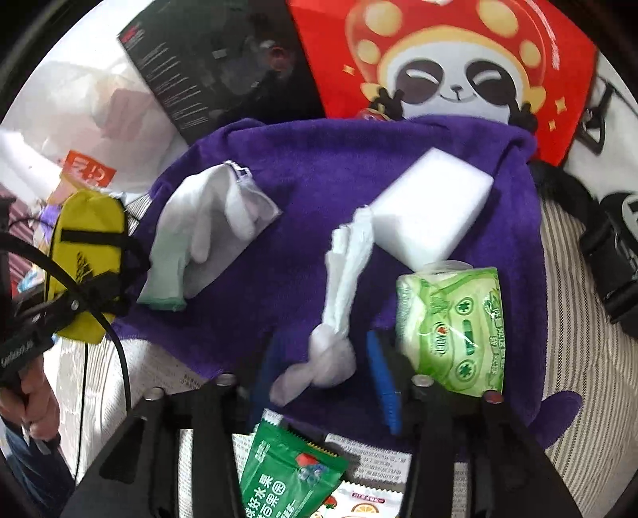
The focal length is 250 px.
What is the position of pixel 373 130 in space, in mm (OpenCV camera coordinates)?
(39, -112, 171)

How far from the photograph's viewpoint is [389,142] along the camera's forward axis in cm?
17.2

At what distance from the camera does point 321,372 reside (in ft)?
0.356

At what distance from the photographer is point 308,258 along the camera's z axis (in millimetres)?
166

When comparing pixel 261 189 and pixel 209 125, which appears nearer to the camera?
pixel 261 189

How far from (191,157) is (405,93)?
234 mm

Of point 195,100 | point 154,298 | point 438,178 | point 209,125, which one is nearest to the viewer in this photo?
point 438,178

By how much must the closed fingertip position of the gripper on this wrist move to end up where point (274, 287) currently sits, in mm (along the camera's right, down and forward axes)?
(-34, -25, 34)

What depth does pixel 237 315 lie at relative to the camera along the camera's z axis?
0.528 feet

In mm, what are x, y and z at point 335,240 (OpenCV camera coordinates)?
(6, -16, 130)

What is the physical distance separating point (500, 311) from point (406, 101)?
16.1cm

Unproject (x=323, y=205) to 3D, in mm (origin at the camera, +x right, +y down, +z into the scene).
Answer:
(-1, -49, 182)

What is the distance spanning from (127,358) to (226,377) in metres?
0.199

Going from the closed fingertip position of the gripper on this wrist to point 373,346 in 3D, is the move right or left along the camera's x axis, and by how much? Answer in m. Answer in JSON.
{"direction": "right", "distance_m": 0.021}

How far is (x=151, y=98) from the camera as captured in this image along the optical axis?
0.682 ft

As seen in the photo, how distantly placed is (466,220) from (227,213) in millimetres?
160

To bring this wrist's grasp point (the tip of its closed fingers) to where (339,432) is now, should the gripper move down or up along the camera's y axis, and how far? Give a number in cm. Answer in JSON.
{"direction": "down", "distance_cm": 4.4}

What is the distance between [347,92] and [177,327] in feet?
0.765

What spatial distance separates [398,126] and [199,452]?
0.711 ft

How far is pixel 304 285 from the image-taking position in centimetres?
15.8

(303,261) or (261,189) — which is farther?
(261,189)

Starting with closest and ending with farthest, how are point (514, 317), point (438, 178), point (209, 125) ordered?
point (514, 317), point (438, 178), point (209, 125)

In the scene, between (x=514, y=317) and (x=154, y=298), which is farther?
(x=154, y=298)

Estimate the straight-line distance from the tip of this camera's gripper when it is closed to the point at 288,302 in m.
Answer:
0.039

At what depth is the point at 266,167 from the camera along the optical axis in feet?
0.717

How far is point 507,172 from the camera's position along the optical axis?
13.0 centimetres

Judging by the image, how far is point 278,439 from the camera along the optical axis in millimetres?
114
